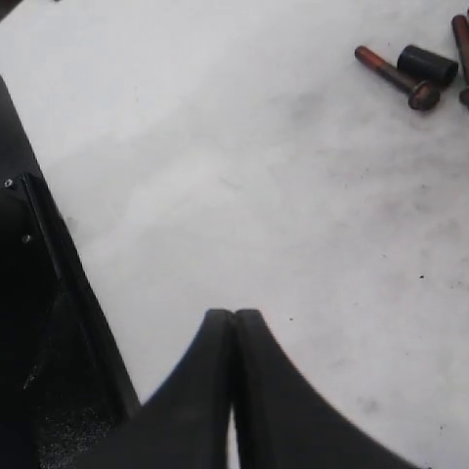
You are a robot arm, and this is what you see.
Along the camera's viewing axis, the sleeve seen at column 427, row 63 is 30 cm out.
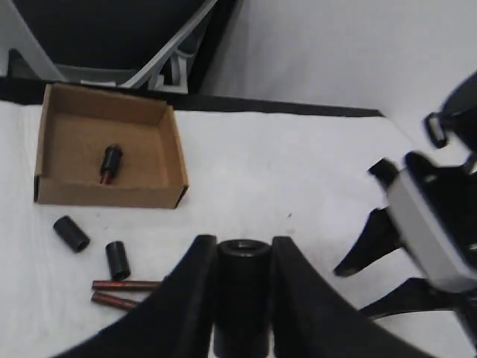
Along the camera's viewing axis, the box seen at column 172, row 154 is 47 cm out.
